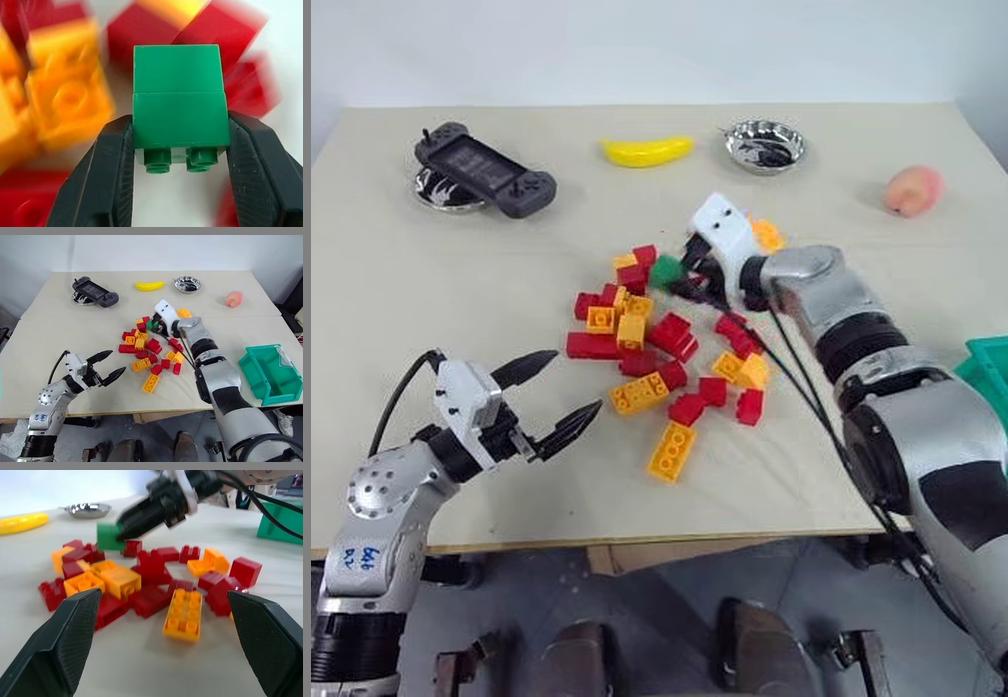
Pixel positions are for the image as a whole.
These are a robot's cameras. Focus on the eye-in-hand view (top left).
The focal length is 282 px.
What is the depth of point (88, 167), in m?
0.068
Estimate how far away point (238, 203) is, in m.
0.083
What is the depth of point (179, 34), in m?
0.134
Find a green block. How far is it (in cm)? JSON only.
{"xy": [178, 103], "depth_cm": 9.3}
